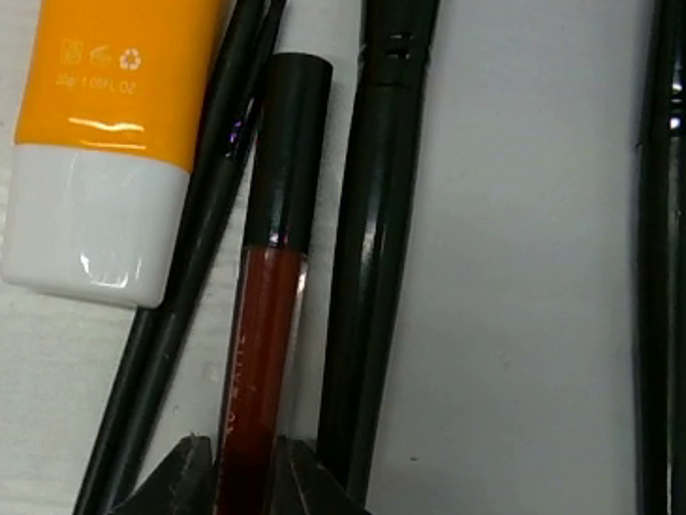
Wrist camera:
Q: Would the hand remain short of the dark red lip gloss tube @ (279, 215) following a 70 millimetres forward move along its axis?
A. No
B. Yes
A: A
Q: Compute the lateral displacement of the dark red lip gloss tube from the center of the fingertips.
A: 7 millimetres right
